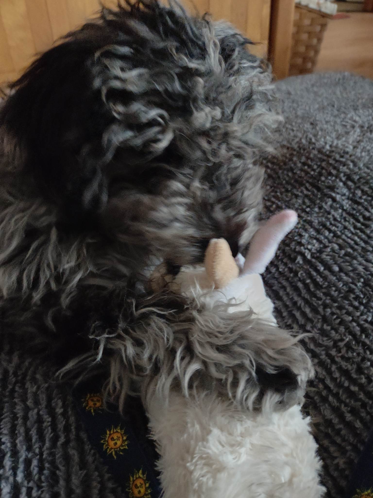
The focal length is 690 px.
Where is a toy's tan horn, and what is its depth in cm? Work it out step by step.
Position in the image: (220, 263)
Edges: (216, 238), (223, 286)
Span in pixels = √((223 − 216)² + (286 − 238)²) = 49 px
Real span ≈ 3.7 cm
Depth = focal length × real span ÷ span in pixels = 690 × 3.7 ÷ 49 = 52.1 cm
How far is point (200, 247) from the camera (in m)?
0.544
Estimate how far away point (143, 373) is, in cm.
52.0
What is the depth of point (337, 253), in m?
0.636
